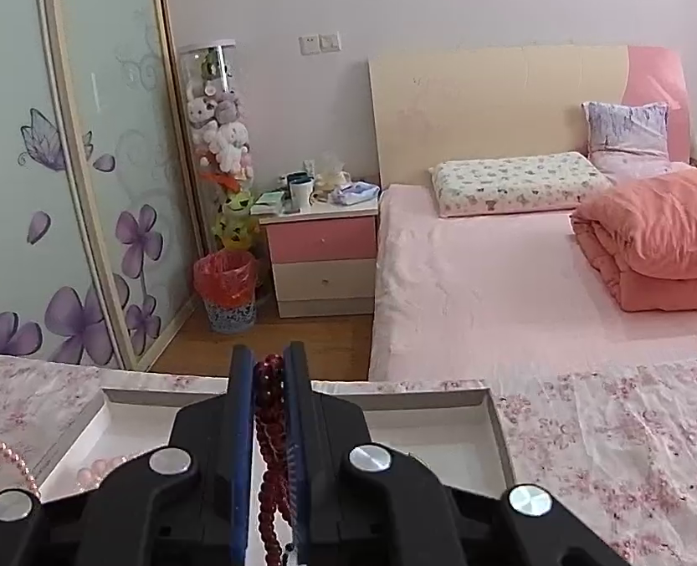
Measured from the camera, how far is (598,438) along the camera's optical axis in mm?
357

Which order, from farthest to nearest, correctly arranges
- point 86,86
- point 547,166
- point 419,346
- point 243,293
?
point 243,293 → point 547,166 → point 86,86 → point 419,346

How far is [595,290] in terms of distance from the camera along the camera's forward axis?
1.21 m

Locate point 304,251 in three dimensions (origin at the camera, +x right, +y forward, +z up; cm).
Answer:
(-17.6, 205.2, 12.6)

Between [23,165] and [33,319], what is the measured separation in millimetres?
444

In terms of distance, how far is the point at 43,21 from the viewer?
123.6 cm

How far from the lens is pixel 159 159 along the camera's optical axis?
2.02 metres

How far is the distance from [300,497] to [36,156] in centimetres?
153.8

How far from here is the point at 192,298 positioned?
233.3 cm

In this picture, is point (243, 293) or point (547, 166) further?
point (243, 293)

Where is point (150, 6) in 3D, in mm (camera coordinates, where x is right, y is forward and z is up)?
(-839, 1899, 1207)

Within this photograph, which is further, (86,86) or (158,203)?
(158,203)

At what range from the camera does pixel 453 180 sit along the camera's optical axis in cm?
187.0

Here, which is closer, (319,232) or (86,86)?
(86,86)

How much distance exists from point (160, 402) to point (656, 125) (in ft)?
7.31

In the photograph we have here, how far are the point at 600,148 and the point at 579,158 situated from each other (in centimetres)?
12.0

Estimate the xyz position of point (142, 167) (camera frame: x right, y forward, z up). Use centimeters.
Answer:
(-80.2, 187.6, 44.8)

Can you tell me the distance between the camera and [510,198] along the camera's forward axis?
1733 mm

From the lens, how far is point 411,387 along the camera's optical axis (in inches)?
17.82

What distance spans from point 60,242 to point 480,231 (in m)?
1.33

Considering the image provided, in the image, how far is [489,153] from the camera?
6.882 feet

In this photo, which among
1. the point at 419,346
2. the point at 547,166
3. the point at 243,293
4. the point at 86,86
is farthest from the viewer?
the point at 243,293

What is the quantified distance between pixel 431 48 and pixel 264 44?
731 mm
